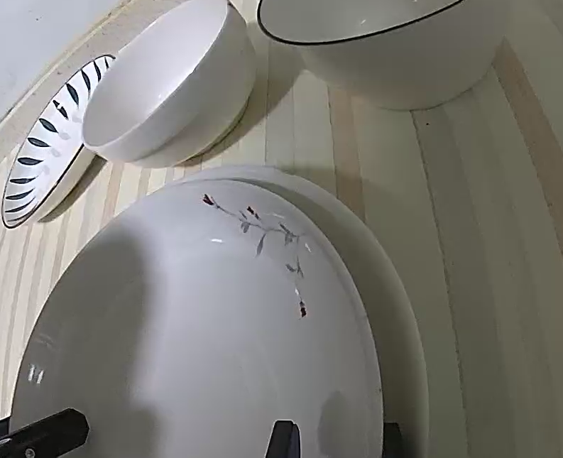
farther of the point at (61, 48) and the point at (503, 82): The point at (61, 48)
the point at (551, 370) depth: 12 centimeters
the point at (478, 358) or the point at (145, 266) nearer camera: The point at (478, 358)
